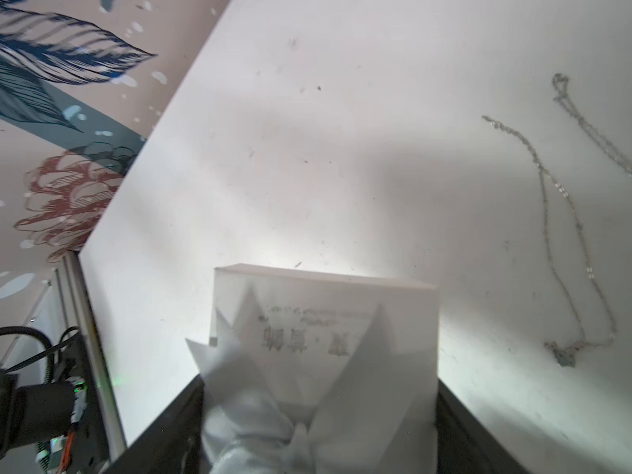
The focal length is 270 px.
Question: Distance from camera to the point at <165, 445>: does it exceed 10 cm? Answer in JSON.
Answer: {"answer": false}

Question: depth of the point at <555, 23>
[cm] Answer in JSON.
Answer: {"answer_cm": 20.0}

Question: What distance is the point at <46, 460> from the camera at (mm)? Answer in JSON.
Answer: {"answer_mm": 367}

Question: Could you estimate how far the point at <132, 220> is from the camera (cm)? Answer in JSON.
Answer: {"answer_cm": 44.5}

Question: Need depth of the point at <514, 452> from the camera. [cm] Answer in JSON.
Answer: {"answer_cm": 15.3}

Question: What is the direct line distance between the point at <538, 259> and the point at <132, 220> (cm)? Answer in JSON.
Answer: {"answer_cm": 52.9}

